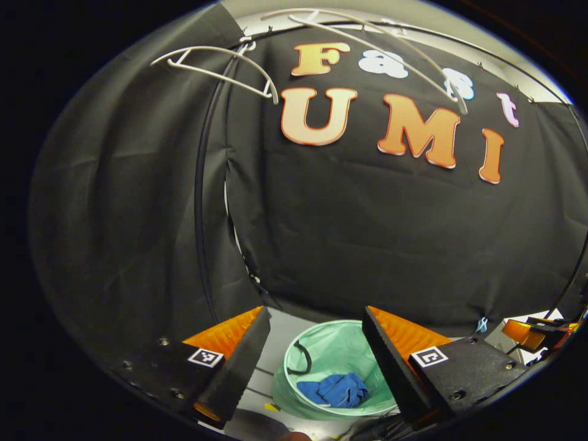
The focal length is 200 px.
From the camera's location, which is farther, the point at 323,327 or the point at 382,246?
the point at 382,246

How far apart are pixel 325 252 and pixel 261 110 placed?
0.84 m

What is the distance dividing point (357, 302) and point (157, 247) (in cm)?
101.1

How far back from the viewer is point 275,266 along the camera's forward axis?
106.0cm

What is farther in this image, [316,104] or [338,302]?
[338,302]

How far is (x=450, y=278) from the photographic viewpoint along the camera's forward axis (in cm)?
73.9

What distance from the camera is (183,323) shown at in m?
0.67

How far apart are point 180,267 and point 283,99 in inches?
36.60

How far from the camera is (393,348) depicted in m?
0.07

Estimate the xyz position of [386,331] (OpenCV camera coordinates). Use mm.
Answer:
(53, 76, 91)

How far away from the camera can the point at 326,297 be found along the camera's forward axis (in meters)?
1.01

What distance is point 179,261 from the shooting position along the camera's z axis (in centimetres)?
68.8

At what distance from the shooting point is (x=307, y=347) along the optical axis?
48.5 cm

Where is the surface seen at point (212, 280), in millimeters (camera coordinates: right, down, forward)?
(-409, 331, 869)

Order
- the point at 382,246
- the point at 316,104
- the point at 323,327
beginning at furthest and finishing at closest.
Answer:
1. the point at 382,246
2. the point at 316,104
3. the point at 323,327

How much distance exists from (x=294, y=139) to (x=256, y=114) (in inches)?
10.00

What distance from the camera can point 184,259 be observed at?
28.05 inches
